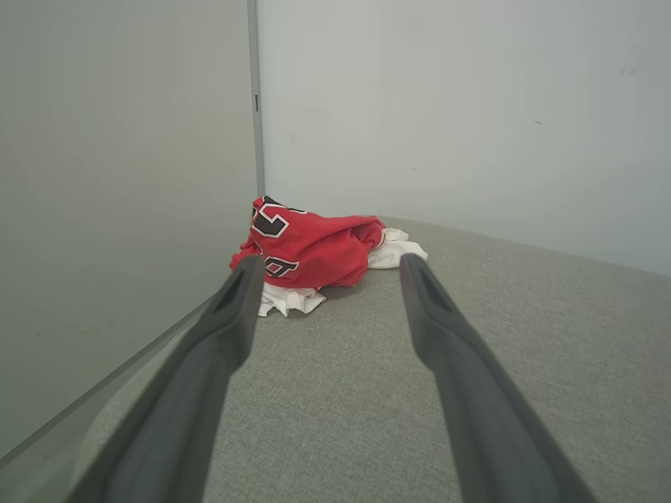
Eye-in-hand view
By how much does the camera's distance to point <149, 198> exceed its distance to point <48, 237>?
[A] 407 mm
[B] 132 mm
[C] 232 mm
B

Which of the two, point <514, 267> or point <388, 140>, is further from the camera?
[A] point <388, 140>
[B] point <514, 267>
A

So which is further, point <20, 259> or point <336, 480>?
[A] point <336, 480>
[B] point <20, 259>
B

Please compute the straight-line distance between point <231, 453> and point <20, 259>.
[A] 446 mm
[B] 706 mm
A

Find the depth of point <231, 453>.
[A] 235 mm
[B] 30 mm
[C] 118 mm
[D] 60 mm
A

